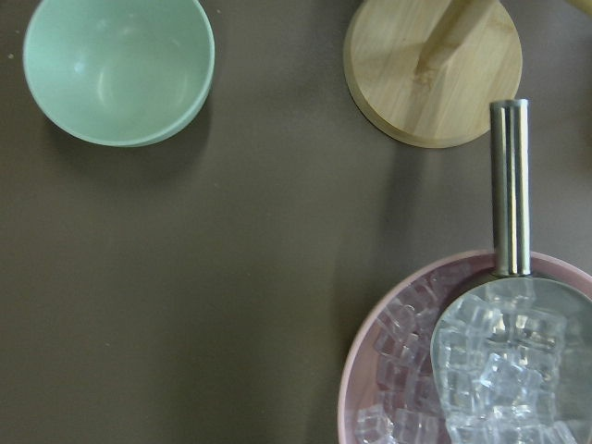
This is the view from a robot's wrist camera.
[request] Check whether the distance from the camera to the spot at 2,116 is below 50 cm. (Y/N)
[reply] Y.
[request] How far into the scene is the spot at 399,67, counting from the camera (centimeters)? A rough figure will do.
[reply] 36
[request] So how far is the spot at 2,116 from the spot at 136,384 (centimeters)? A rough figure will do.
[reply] 25
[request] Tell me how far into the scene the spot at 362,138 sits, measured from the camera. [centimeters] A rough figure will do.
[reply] 36
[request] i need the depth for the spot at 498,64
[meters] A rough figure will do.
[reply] 0.36
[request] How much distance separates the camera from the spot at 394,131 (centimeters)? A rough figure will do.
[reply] 36
